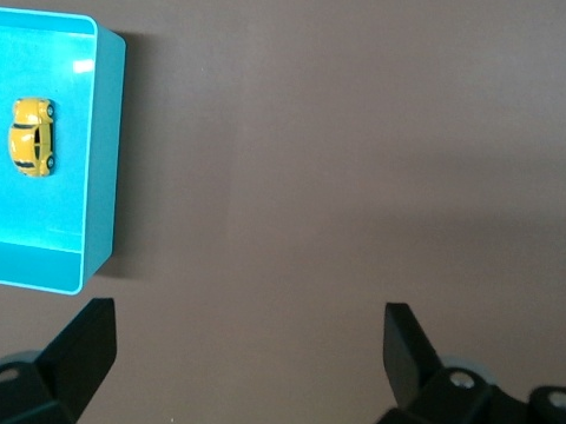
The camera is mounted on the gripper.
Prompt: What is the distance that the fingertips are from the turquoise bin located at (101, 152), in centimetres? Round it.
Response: approx 44 centimeters

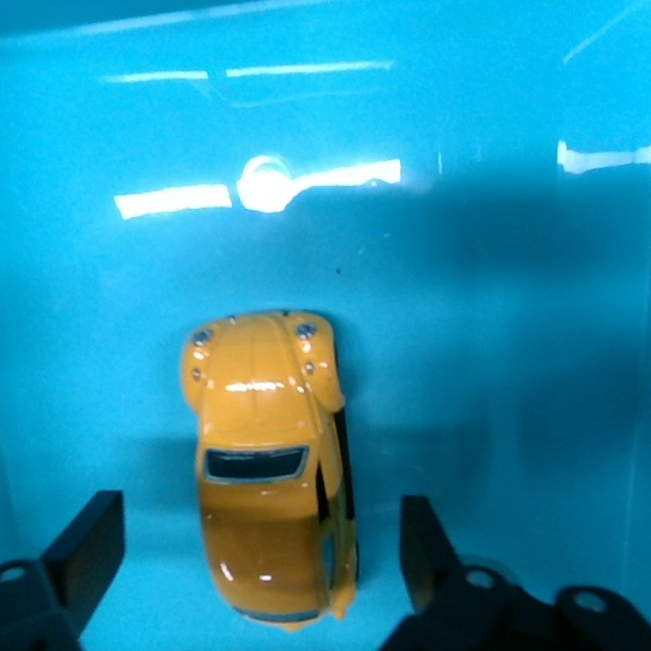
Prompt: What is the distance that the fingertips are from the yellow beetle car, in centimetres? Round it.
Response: approx 4 centimeters

